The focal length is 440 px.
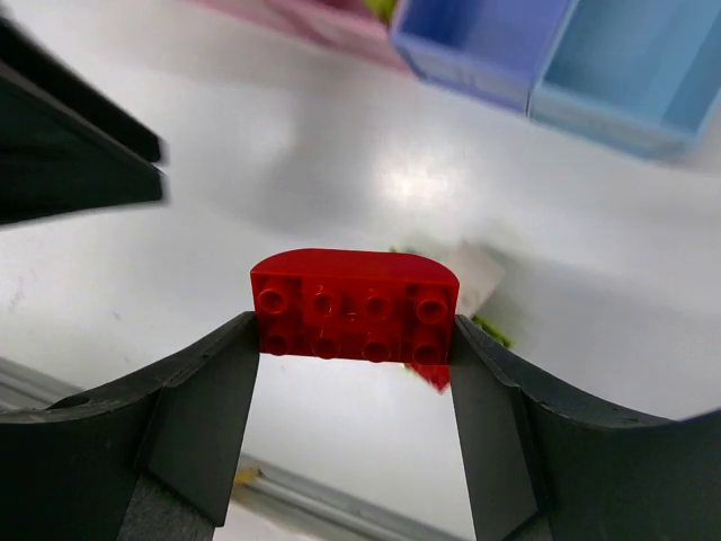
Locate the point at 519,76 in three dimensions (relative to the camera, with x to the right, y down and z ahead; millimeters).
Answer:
(69, -88, 202)

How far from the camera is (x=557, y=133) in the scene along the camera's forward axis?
26.9cm

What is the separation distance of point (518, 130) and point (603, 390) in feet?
0.569

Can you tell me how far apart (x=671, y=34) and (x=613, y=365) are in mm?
195

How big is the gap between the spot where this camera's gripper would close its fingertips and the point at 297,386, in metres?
0.216

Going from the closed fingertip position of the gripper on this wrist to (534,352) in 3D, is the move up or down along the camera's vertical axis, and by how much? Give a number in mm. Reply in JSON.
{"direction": "down", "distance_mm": 37}

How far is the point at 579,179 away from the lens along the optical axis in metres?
0.268

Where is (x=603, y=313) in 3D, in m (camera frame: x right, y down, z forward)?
(0.145, 0.029, 0.274)

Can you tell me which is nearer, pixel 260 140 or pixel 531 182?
pixel 531 182

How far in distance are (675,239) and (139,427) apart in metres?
0.289

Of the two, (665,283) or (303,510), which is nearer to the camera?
(665,283)

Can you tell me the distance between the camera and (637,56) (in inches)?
9.79

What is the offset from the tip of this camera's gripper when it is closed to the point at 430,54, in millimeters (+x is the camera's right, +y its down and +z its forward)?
(36, -124, 67)

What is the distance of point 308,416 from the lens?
0.346 metres

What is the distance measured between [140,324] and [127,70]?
211 mm

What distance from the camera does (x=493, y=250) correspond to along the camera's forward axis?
28.8 centimetres

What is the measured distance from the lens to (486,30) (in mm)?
269

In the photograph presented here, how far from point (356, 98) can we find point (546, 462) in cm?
28.0

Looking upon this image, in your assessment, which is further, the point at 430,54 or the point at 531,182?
the point at 531,182

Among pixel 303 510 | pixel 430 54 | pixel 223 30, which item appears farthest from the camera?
pixel 303 510

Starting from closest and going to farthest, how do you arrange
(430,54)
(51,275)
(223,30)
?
(430,54), (223,30), (51,275)

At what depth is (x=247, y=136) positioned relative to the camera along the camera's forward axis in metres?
0.330

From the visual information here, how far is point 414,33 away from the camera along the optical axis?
0.781ft

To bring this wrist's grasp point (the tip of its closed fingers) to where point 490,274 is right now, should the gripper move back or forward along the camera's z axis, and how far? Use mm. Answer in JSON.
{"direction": "forward", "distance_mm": 113}

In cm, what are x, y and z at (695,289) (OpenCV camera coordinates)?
(19.2, 1.3, 25.8)

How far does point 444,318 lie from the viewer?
135 millimetres

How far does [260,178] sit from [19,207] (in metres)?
0.182
